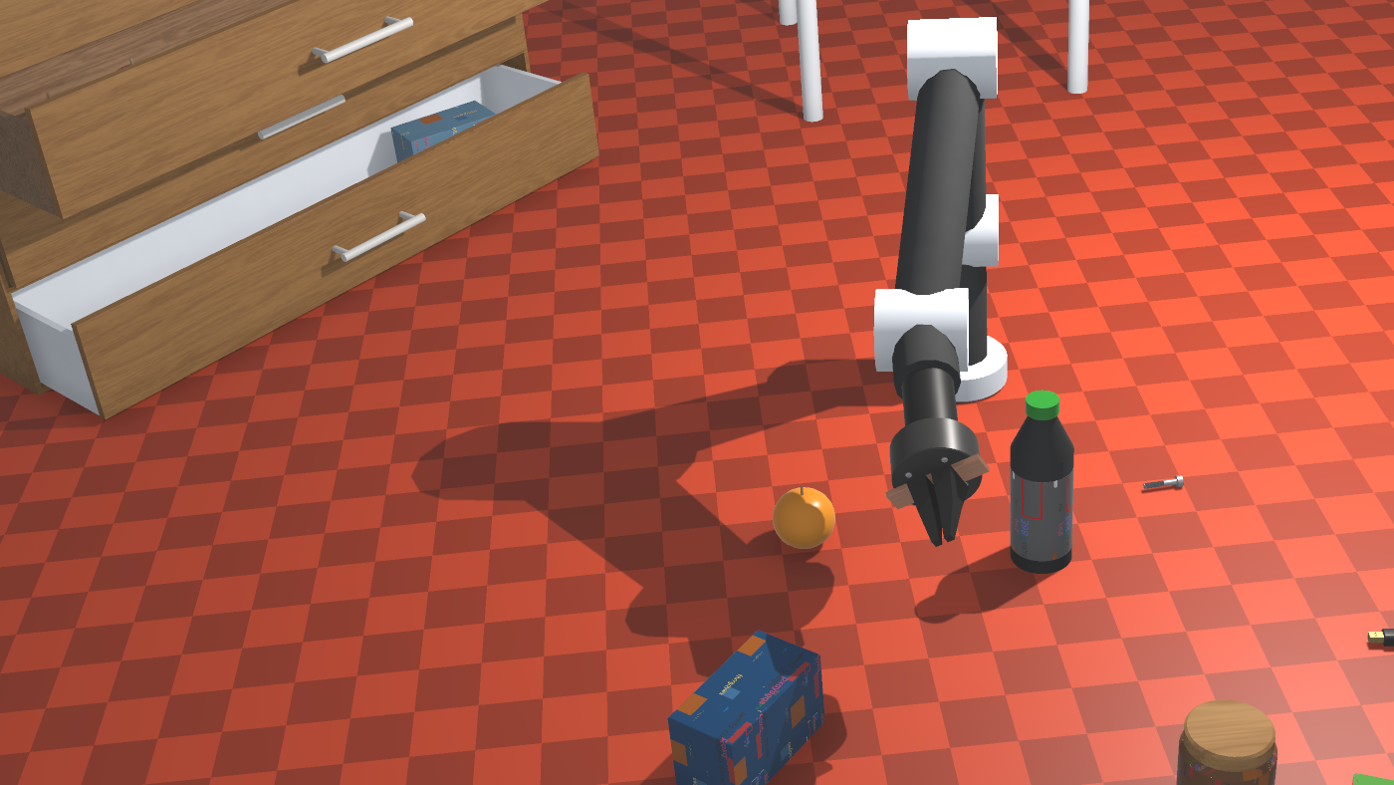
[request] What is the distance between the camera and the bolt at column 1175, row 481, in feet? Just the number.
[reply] 6.0
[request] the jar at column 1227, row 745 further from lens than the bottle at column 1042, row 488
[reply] No.
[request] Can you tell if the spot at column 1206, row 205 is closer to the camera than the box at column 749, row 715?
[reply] No.
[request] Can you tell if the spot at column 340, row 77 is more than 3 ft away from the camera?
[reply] Yes.
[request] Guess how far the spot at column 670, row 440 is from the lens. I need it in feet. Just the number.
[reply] 6.5
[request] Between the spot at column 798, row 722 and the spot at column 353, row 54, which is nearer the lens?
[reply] spot at column 798, row 722
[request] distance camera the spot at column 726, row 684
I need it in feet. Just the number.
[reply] 5.0
